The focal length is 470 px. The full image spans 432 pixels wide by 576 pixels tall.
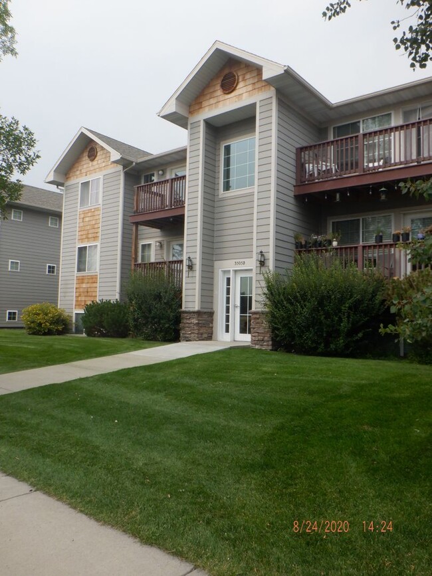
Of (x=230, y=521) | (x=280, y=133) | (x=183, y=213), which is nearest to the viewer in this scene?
(x=230, y=521)

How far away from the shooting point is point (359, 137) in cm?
1238

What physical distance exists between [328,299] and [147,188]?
9.03 m

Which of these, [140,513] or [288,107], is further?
[288,107]

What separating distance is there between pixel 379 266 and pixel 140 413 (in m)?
7.66

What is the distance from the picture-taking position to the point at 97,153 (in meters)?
20.0

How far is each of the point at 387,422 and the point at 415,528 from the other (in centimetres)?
196

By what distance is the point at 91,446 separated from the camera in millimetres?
5035

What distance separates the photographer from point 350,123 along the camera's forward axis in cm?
1423

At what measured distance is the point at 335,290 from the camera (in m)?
10.7

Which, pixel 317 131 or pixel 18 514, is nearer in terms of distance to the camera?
pixel 18 514

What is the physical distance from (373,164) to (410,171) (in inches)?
42.7

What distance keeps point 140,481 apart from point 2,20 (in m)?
11.2

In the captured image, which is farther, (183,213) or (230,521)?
(183,213)

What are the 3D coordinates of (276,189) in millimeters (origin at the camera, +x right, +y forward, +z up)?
(1628, 12781, 2681)

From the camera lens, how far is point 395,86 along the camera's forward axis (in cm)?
1277

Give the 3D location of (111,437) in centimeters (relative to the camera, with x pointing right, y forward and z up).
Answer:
(-117, 530, -168)

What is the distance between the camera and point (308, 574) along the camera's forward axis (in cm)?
279

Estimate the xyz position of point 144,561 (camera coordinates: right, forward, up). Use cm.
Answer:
(-45, 297, -172)

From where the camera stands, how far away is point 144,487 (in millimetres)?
4023

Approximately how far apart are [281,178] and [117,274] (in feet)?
27.3

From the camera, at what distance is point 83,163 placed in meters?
20.6

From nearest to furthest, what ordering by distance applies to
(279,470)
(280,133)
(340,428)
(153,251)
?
1. (279,470)
2. (340,428)
3. (280,133)
4. (153,251)
